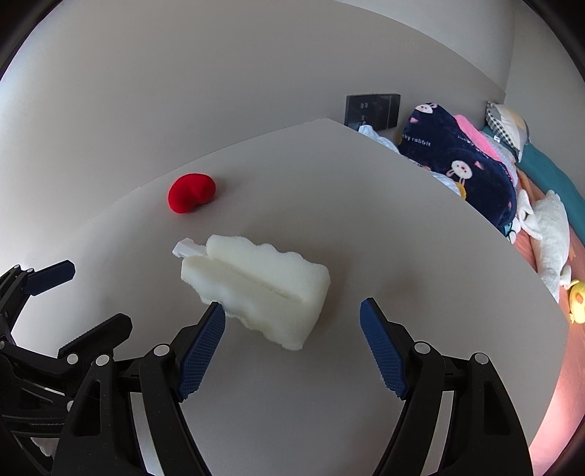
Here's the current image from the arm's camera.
* **the sponge @ [263, 289] depth from viewpoint:** 118 mm
* **camera-to-point at [438, 394] distance:** 46 mm
* **range to the heart @ [191, 192]:** 189 mm
* **depth margin the point at [439, 133] over the point at [197, 334]:** 255 mm
* **the point at [207, 138] vs the point at [237, 373] farther:** The point at [207, 138]
